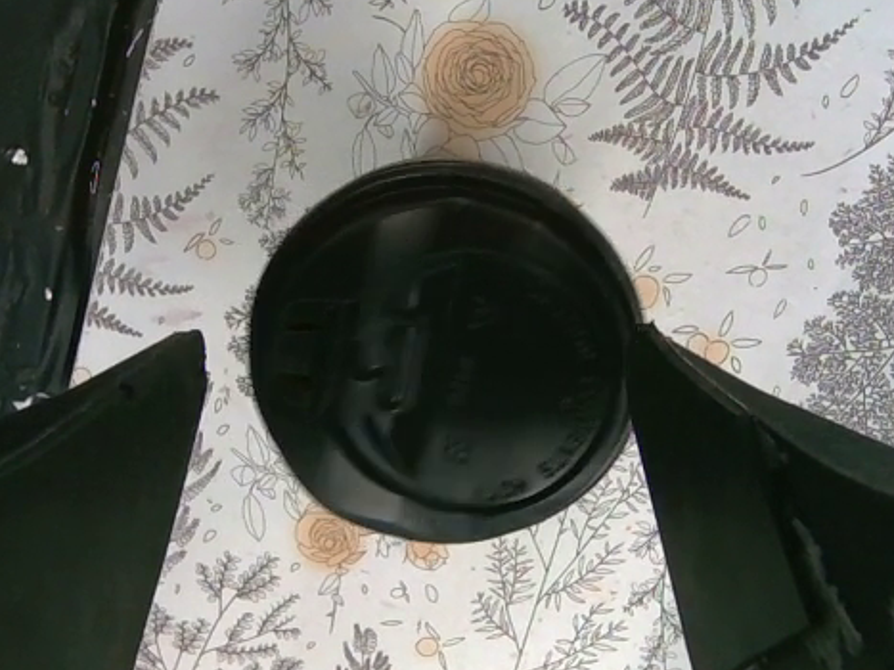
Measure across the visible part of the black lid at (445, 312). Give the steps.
Real size ~ 7.9 cm
Edge pixels: (422, 538), (461, 162)
Apparent size = sqrt((461 - 422)**2 + (538 - 162)**2) = 378 px
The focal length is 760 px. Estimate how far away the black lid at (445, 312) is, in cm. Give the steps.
Distance from the camera = focal length * real size / apparent size = 760 * 7.9 / 378 = 15.9 cm
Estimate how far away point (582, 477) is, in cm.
16.1
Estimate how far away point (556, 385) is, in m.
0.153
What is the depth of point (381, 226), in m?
0.147
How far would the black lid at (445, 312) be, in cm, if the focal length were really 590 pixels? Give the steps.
Distance from the camera = focal length * real size / apparent size = 590 * 7.9 / 378 = 12.3 cm
